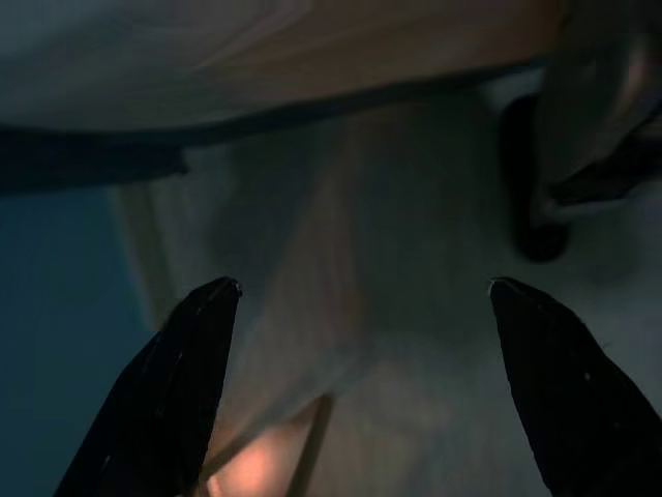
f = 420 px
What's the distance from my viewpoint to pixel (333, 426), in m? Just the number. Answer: 0.623
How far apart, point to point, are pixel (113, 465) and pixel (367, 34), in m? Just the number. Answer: 0.244
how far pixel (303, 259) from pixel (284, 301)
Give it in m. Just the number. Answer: 0.071
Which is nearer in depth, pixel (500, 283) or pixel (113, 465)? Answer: pixel (113, 465)
